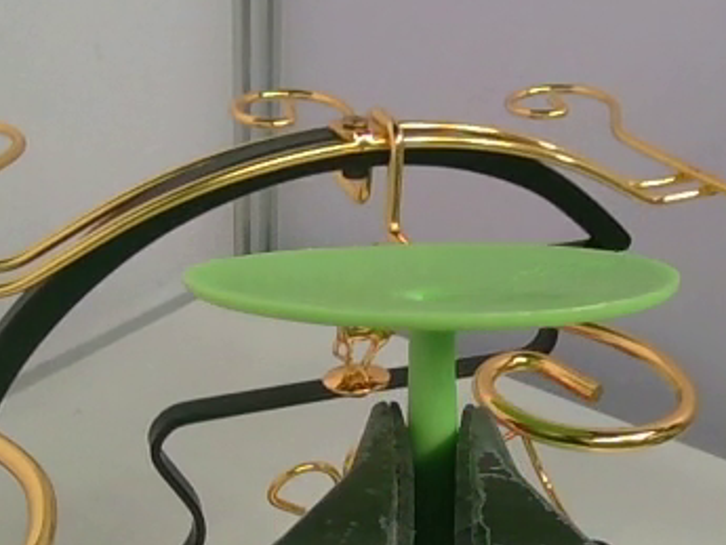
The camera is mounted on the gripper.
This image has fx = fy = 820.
Q: Depth to the surface at column 43, row 129, please. Answer in cm. Number only.
A: 60.1
Q: Quick check: how far is the surface at column 26, row 388 from the surface at column 626, row 463 in cm? Number only.
A: 43.7
Q: Can you tell me whether the surface at column 579, row 62 or the surface at column 249, row 531 is closer to the camera?
A: surface at column 249, row 531
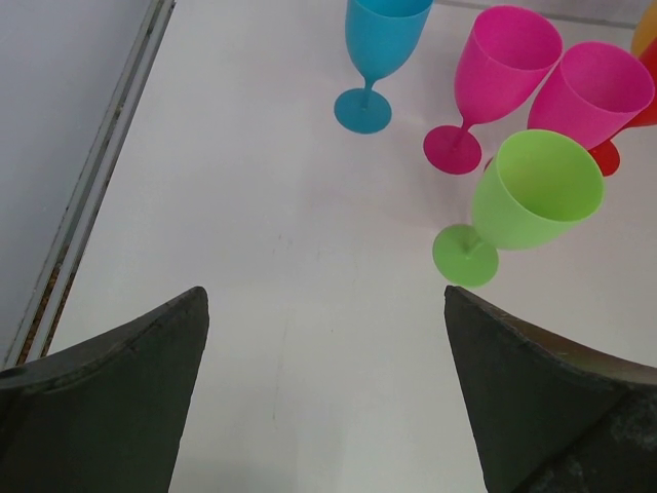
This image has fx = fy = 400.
Q: Depth to the surface at column 584, row 96, please. Answer in cm. Number only.
A: 39.0
Q: Quick check: how far is the surface at column 429, row 43 from the surface at column 324, row 122 in cm? Number only.
A: 21.9
Q: Can you tell me whether the surface at column 110, row 188 or the surface at column 429, row 43 is closer to the camera?
A: surface at column 110, row 188
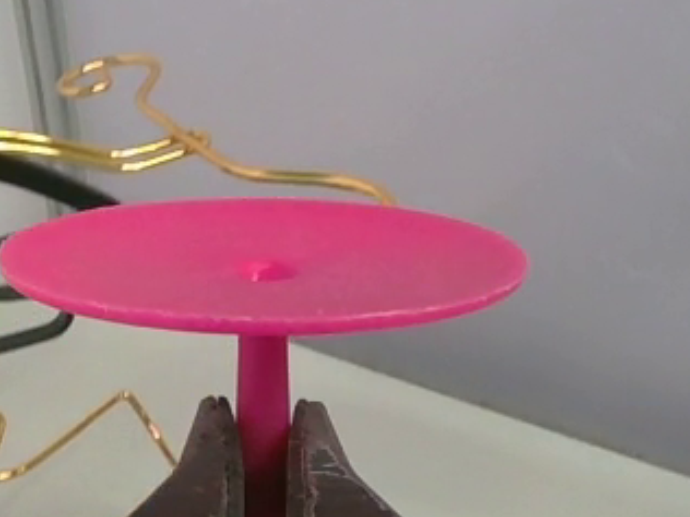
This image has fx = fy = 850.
Q: Depth to the surface at column 387, row 478, please. Answer in cm. Number only.
A: 55.2
Q: Quick check: how far is the surface at column 387, row 478 from the surface at column 420, row 406 in cm? Number only.
A: 8.2
